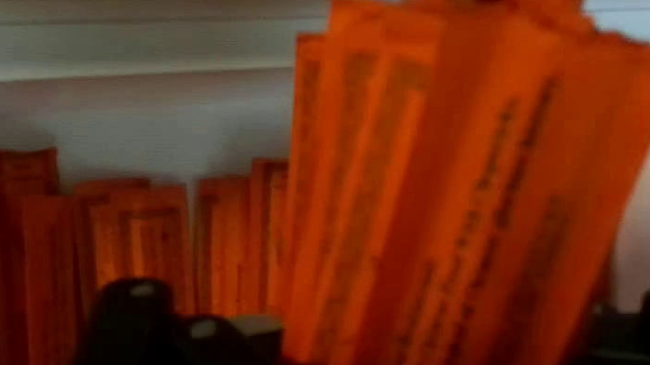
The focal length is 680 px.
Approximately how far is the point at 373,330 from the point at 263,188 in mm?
148

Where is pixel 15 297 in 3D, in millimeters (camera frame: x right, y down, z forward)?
(-103, 38, 221)

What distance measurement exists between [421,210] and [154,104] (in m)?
0.160

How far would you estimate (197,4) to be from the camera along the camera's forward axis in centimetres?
15.0

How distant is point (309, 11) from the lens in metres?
0.166

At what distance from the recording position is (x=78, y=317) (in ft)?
0.748

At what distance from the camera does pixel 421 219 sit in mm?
103

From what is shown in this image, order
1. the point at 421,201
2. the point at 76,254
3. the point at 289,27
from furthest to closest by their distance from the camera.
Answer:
1. the point at 76,254
2. the point at 289,27
3. the point at 421,201

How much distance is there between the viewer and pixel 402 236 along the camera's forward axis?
0.339 ft

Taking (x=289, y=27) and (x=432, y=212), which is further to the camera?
(x=289, y=27)

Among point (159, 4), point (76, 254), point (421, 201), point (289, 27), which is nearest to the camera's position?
point (421, 201)

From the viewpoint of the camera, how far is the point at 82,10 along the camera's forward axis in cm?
14.4

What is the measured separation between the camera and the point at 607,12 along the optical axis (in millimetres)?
205

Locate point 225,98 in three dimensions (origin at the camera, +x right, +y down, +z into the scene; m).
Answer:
(-0.036, -0.031, 0.247)

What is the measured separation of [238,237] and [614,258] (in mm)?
158

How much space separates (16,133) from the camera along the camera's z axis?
0.224m

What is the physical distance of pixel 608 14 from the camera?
8.15 inches

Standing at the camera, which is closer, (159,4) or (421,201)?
(421,201)

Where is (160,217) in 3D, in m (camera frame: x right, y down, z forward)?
(-0.058, 0.012, 0.240)

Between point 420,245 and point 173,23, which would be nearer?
point 420,245

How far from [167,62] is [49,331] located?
110mm

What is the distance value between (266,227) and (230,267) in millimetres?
20
